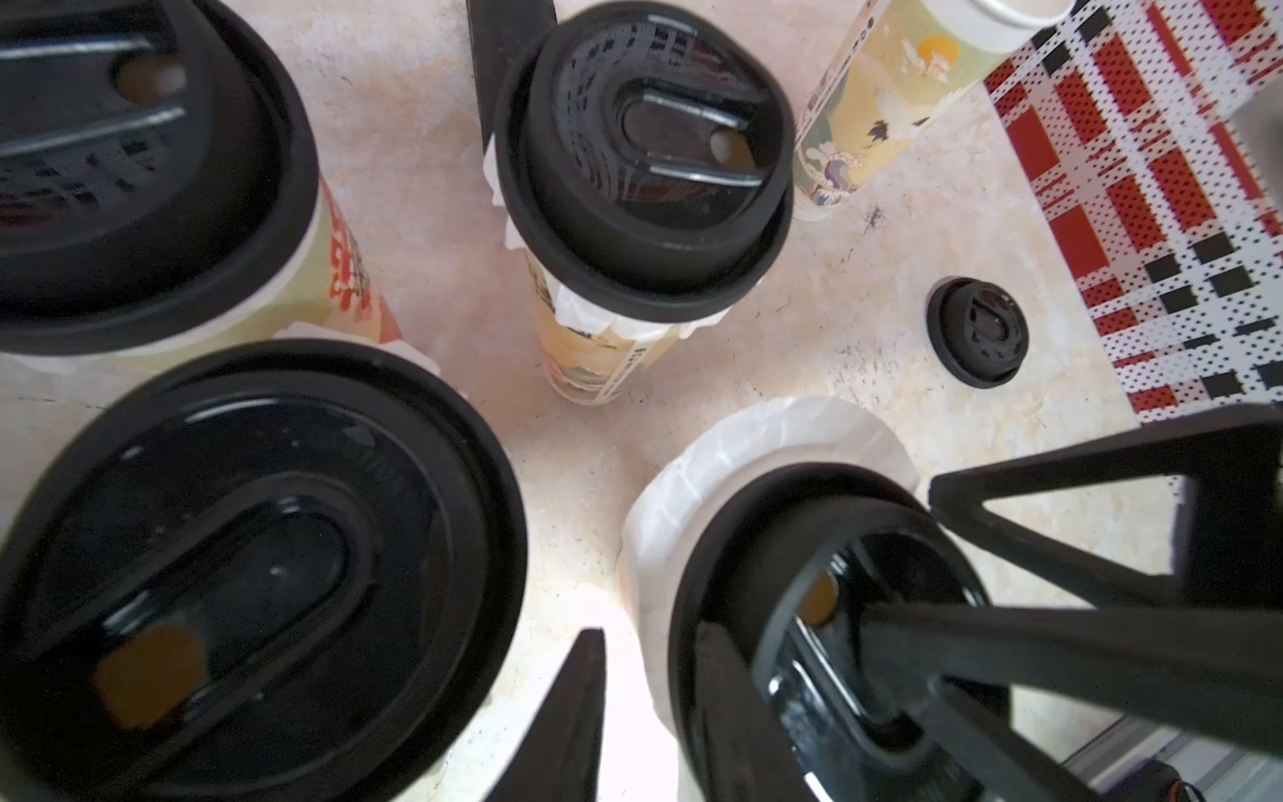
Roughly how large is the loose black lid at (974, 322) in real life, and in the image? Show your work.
Real span ≈ 9.0 cm
Edge pixels: (957, 277), (998, 385)
Span in the image = √((998 − 957)² + (385 − 277)²) = 116 px
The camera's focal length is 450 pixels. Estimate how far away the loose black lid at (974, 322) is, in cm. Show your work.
Distance = focal length × real span / span in the image = 450 × 9.0 / 116 = 34.9 cm
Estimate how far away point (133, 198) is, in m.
0.09
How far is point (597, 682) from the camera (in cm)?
8.3
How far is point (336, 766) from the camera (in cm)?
7.5
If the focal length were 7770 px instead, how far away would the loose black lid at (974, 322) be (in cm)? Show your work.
Distance = focal length × real span / span in the image = 7770 × 9.0 / 116 = 602.8 cm
